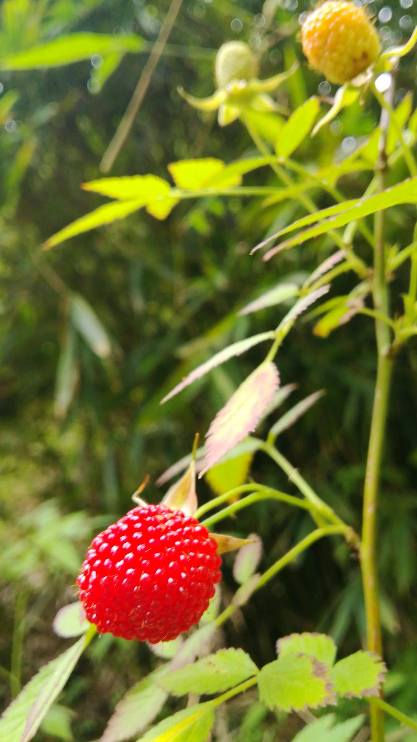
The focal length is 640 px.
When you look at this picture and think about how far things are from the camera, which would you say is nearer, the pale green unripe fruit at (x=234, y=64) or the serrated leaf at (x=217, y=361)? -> The serrated leaf.
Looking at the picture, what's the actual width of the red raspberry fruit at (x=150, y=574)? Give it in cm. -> 2.1 cm.
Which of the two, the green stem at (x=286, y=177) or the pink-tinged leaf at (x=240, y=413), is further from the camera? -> The green stem.
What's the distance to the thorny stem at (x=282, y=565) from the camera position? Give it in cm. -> 10.1 cm.
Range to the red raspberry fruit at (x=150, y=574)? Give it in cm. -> 8.9 cm.
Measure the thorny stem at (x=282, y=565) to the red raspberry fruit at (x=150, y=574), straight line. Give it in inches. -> 0.9 in.
